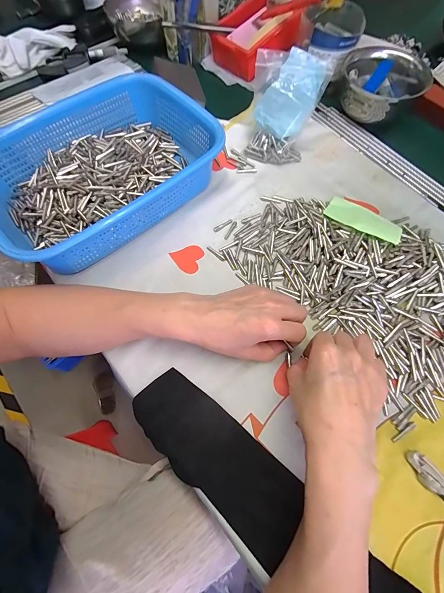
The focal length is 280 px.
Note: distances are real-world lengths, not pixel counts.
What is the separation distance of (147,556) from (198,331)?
27.1 centimetres

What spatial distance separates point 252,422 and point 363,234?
252 millimetres

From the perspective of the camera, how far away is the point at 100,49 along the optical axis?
0.516 meters

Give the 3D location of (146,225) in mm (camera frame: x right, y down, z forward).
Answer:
(-96, -90, 361)

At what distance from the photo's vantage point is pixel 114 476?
43.1 cm

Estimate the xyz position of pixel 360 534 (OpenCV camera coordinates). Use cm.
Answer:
(9.1, 15.7, 18.7)

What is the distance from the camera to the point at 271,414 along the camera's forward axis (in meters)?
0.282

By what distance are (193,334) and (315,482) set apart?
0.483ft

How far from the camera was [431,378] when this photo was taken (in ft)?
0.960

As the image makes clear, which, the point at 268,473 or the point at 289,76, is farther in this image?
the point at 289,76

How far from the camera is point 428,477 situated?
24.9 centimetres

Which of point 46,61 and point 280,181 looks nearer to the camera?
point 280,181

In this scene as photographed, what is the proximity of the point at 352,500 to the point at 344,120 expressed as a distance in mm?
505

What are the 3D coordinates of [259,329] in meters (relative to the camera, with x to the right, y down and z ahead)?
(0.034, 0.030, 0.256)

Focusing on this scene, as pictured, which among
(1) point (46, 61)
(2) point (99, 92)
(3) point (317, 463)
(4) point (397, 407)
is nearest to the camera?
(3) point (317, 463)

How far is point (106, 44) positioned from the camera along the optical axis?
0.545 metres

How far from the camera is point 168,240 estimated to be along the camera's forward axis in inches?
14.28

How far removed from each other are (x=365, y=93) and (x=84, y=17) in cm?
55.8

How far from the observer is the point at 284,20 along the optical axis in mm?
461

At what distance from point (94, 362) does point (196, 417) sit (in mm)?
863

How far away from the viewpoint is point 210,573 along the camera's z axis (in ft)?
1.068

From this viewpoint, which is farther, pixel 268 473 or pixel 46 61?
pixel 46 61

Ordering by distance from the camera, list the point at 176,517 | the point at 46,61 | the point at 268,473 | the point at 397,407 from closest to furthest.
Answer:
the point at 268,473
the point at 397,407
the point at 176,517
the point at 46,61
